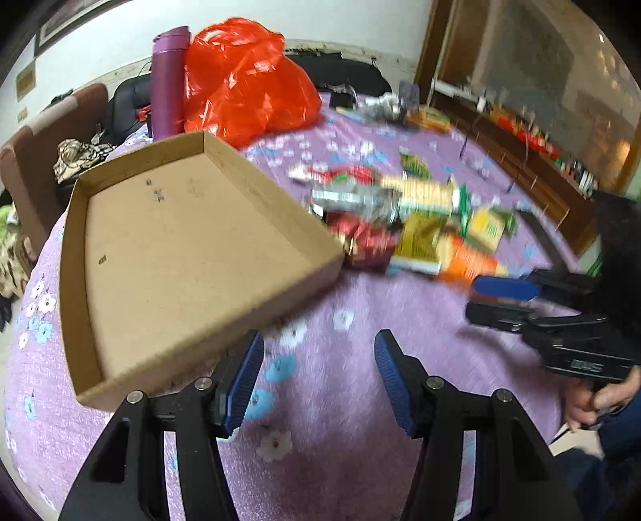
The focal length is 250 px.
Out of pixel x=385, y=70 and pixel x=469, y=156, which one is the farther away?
pixel x=385, y=70
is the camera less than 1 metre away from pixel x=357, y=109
yes
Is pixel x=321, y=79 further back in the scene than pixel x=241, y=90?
yes
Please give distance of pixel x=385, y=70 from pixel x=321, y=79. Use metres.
0.584 metres
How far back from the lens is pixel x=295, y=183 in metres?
0.279 metres
